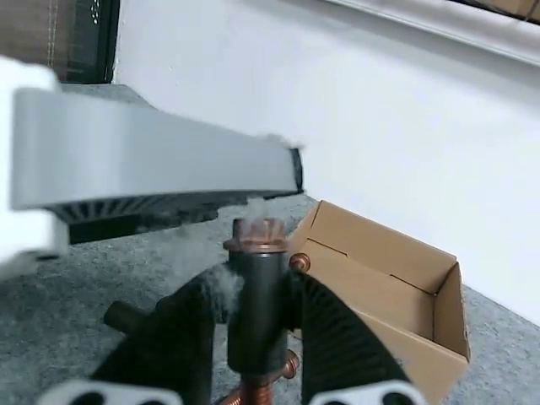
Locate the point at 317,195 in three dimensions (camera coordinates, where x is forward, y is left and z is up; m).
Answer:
(0.523, -0.053, 0.011)

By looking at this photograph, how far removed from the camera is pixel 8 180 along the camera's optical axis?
0.066 m

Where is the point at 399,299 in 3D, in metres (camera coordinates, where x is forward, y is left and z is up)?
(0.375, -0.118, -0.095)

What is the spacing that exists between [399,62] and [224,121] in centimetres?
27.0

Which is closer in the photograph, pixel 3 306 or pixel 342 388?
pixel 342 388

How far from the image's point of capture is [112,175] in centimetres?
7.1

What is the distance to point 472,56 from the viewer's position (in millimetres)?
387

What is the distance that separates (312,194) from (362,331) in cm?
43.3

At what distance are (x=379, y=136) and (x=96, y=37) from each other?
527mm

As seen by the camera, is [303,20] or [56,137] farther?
[303,20]

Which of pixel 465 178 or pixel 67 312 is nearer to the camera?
pixel 67 312

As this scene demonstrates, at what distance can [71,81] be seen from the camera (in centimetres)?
68.2

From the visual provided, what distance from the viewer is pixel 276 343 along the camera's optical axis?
115 millimetres

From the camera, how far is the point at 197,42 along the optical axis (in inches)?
22.96

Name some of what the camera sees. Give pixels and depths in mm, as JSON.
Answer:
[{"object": "black sleeve", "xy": [255, 313], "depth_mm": 113}]

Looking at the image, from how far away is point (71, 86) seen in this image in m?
0.620

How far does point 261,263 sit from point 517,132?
37.1cm

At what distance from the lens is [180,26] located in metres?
0.597
